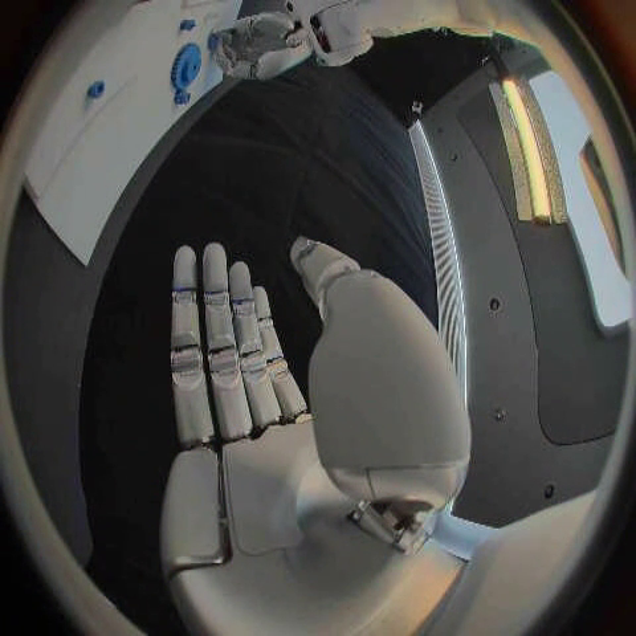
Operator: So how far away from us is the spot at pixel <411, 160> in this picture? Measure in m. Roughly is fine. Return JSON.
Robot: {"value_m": 1.64}
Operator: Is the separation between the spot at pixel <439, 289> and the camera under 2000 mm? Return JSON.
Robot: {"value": true}
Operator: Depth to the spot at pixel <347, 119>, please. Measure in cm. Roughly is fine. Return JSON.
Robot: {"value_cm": 110}
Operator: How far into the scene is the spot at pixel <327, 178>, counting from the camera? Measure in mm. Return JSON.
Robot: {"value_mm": 893}
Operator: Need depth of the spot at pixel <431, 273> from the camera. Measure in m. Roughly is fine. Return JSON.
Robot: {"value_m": 1.38}
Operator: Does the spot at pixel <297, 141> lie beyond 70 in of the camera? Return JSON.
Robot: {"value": false}
